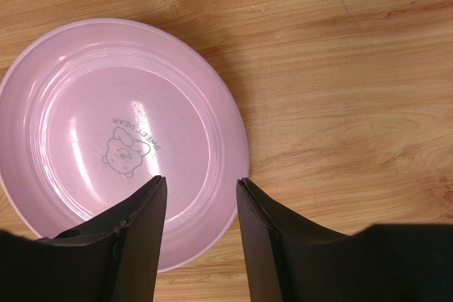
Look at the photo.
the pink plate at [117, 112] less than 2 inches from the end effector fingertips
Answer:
No
